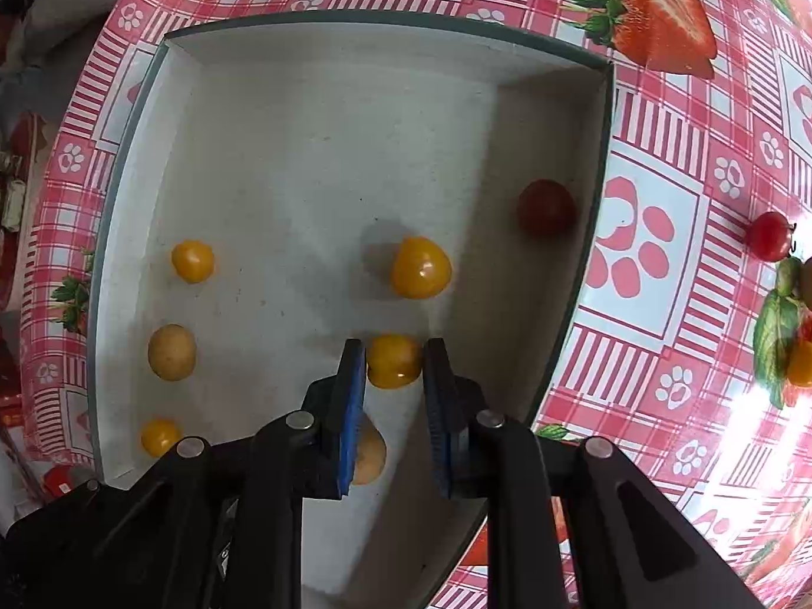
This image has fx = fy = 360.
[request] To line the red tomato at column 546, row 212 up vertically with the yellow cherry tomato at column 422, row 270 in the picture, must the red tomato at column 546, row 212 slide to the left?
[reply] yes
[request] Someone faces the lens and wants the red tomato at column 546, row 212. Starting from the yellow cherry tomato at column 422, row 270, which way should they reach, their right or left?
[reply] left
